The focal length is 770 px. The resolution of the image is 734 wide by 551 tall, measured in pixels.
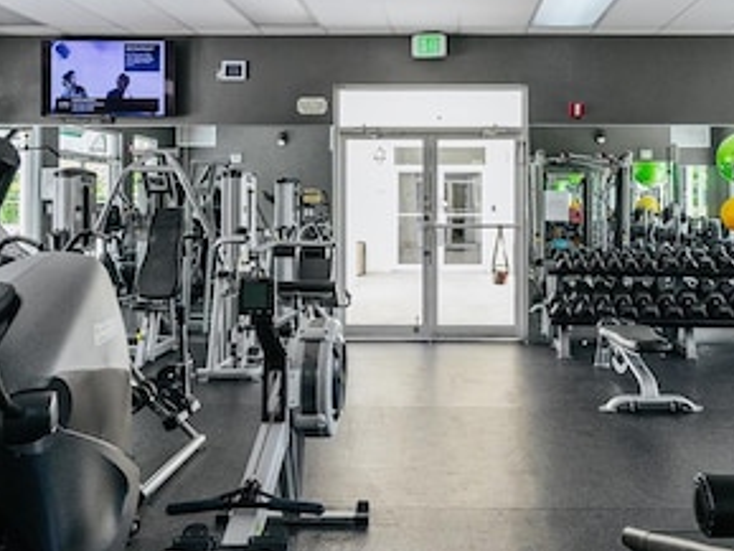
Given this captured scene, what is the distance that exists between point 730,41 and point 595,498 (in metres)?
4.95

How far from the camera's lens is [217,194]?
5.73 meters

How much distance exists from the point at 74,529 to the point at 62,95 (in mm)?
5468

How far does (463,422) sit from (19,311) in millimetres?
2671

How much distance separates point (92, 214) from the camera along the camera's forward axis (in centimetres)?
611

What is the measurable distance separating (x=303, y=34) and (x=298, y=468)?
468 centimetres

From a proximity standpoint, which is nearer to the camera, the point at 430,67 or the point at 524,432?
the point at 524,432

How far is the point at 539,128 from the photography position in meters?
6.62

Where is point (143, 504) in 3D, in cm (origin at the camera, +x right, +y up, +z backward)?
(-86, -89, -310)

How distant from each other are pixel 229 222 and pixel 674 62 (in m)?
4.03

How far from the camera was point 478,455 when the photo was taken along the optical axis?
366 cm

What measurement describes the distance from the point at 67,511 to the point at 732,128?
6425mm

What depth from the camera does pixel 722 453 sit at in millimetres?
3597

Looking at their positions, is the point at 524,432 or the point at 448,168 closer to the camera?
the point at 524,432

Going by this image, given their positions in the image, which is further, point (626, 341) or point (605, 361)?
point (605, 361)

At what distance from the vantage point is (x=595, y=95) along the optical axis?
6.53 m

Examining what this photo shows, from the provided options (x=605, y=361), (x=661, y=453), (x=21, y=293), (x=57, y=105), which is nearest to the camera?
(x=21, y=293)

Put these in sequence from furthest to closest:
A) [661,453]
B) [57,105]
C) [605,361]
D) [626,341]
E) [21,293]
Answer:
[57,105], [605,361], [626,341], [661,453], [21,293]

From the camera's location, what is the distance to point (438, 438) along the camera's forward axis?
3.97 metres

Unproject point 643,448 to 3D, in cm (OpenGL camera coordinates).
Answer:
(137, -85, -370)

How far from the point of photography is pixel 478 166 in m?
7.11

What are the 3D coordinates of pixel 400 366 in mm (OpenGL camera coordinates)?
(266, -687, -5819)

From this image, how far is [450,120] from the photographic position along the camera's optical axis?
267 inches
